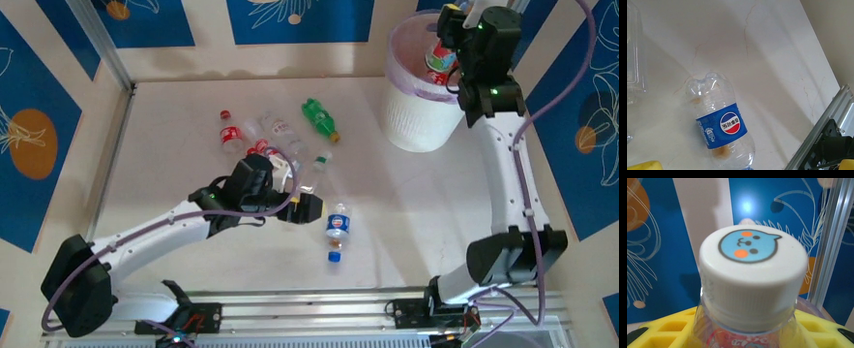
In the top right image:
Distance from the fingertips to the blue-labelled bottle at (x=723, y=131): 0.116 metres.
